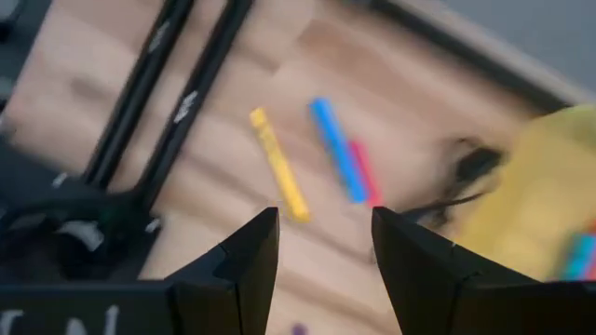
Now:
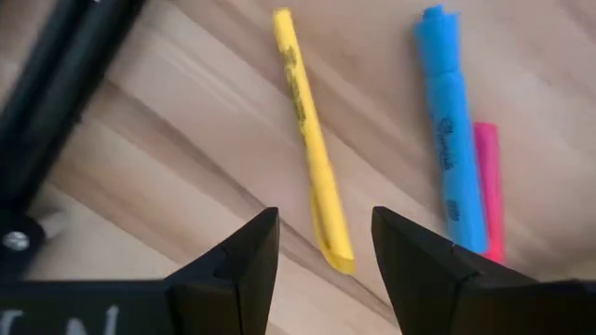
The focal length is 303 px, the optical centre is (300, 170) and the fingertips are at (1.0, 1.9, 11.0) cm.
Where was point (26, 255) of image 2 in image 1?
[151, 239]
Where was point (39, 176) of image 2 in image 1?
[155, 197]
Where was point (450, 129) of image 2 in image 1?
[335, 145]
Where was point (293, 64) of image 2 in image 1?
[261, 132]
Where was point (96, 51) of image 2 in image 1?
[179, 140]
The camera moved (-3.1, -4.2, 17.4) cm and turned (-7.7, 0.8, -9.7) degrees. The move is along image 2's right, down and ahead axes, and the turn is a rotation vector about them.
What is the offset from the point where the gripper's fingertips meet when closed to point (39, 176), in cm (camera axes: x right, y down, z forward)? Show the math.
In image 1: (155, 197)
Lens distortion: small
Without the rotation = (155, 197) rotated by (7.7, -0.8, 9.7) degrees = (150, 131)
Parallax in x = 150 - 39 = 111 px
Pixels from centre = 150 - 300 = -150 px
Depth = (focal length * move right - pixels from centre * move ahead) / parallax = (303 * (-3.1) - (-150) * 17.4) / 111 = (-939.3 - (-2610)) / 111 = 1670.7 / 111 = 15.1 cm
Right of the camera: about -13.2 cm
Down from the camera: about 0.3 cm
From the fingertips = (right, down, depth) - fingertips = (-13.2, 0.3, 15.1) - (1.0, 1.9, 11.0) = (-14.2, -1.6, 4.1) cm
If I closed now, would that point be between the fingertips? no
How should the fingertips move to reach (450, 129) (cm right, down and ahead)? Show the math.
In image 1: (335, 145)
Lens distortion: small
Without the rotation = (335, 145) rotated by (7.7, -0.8, 9.7) degrees = (339, 110)
Parallax in x = 339 - 450 = -111 px
Pixels from centre = 339 - 300 = 39 px
Depth = (focal length * move right - pixels from centre * move ahead) / parallax = (303 * (-3.1) - 39 * 17.4) / (-111) = (-939.3 - 678.6) / (-111) = -1617.9 / (-111) = 14.6 cm
Right of the camera = (x - centre x) * depth / focal length = (450 - 300) * 14.6 / 303 = 7.2 cm
Down from the camera = (y - centre y) * depth / focal length = (129 - 170) * 14.6 / 303 = -2.0 cm
From the fingertips = (right, down, depth) - fingertips = (7.2, -2.0, 14.6) - (1.0, 1.9, 11.0) = (6.2, -3.9, 3.6) cm
If I closed now, would that point be between the fingertips? no
